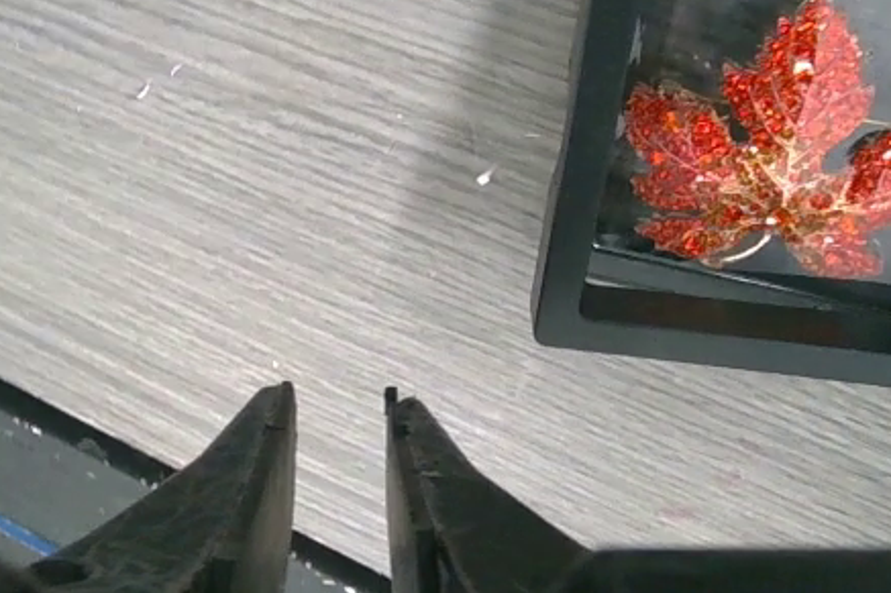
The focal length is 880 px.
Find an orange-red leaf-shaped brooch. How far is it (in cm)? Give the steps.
Location: (741, 194)
Edge pixels: (683, 255), (862, 76)
Apparent size = √((862 − 683)² + (255 − 76)²) = 253 px
Real size ≈ 3.7 cm
Depth = focal length × real size ÷ apparent size = 880 × 3.7 ÷ 253 = 12.9 cm
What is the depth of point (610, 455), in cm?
19.6
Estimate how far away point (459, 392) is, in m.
0.204
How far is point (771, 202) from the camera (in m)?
0.137
